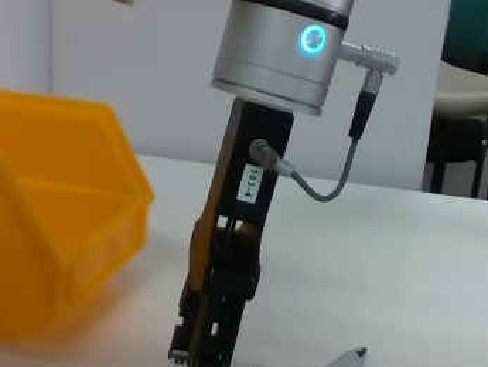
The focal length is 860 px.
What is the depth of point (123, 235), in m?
0.558
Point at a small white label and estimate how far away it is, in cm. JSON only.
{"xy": [252, 176], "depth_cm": 37.2}
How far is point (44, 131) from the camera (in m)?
0.591
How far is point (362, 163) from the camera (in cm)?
88.8
